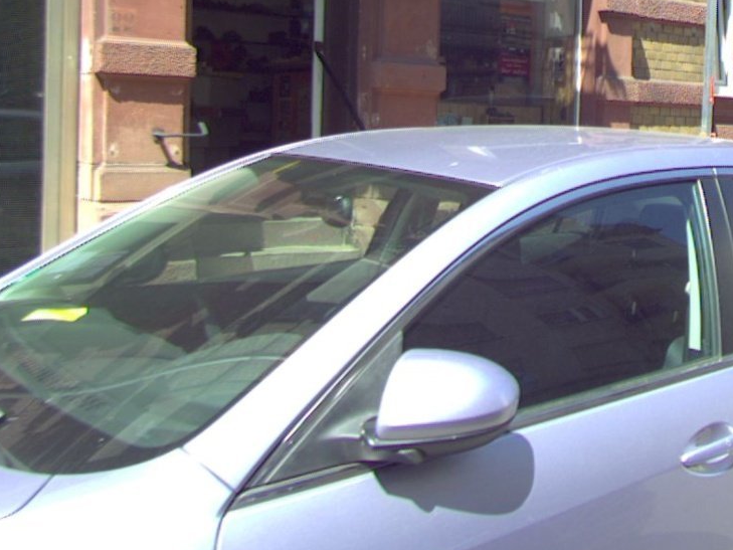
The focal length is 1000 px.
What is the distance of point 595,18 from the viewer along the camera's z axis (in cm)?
755

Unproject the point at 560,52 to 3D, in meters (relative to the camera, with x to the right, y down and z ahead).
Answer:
(1.50, -1.66, 7.57)

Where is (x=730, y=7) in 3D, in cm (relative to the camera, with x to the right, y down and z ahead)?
(360, -253, 930)

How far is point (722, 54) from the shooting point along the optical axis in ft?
32.0

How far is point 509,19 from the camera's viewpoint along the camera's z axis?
27.9 feet

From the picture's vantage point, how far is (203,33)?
458 inches

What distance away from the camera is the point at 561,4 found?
24.7 ft

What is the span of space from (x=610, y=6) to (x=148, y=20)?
592 cm

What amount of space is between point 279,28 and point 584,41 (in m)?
2.32

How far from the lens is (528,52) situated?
25.9 ft

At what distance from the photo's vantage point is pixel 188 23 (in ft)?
38.8

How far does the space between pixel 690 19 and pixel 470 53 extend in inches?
76.6

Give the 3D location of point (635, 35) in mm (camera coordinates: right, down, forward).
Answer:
(2225, -1903, 7954)

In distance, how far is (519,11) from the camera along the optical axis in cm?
808

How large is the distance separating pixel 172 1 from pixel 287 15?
15.5ft

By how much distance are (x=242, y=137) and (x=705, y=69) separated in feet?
24.0

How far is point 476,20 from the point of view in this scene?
327 inches
